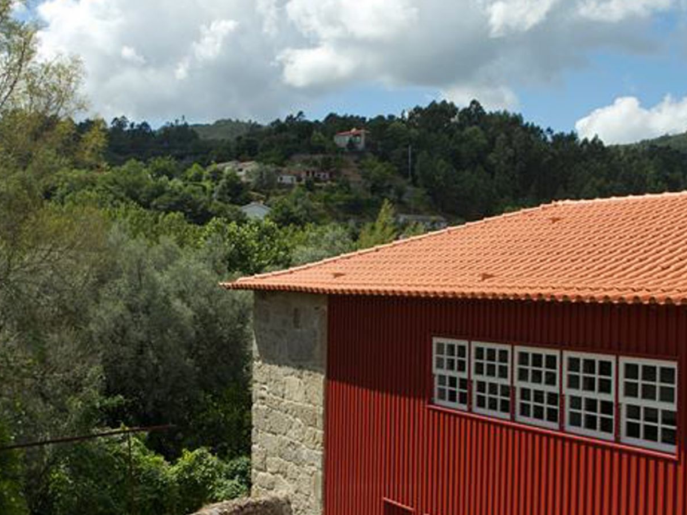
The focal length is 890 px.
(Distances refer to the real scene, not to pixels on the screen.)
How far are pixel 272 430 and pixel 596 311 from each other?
796 centimetres

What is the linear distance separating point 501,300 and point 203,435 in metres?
17.2

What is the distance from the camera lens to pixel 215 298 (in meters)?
29.8

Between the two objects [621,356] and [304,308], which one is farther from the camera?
[304,308]

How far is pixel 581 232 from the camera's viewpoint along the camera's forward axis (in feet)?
44.3

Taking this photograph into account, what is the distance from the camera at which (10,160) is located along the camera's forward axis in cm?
1570

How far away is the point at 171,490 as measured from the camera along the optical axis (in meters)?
21.1

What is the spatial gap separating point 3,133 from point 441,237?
8.06 metres

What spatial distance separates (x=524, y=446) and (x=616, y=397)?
165cm

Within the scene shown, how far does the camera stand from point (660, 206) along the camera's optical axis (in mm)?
13780

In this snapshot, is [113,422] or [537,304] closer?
[537,304]

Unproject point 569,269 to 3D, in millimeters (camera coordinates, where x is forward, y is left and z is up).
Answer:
(11180, -2849, -155)

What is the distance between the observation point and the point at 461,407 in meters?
12.0

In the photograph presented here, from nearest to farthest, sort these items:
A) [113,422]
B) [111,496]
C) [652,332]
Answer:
1. [652,332]
2. [111,496]
3. [113,422]

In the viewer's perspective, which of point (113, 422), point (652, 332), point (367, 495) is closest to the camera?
point (652, 332)

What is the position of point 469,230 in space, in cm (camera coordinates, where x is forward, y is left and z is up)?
(1639, -232, 49)

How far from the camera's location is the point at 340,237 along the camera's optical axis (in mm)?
42127

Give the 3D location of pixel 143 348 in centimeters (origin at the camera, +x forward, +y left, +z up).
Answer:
(2655, 595, -272)

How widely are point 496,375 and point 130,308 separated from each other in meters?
17.5

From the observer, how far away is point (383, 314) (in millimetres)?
13534

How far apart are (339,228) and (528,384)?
33.5m

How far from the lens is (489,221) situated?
1663cm

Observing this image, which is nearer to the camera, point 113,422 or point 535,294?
point 535,294
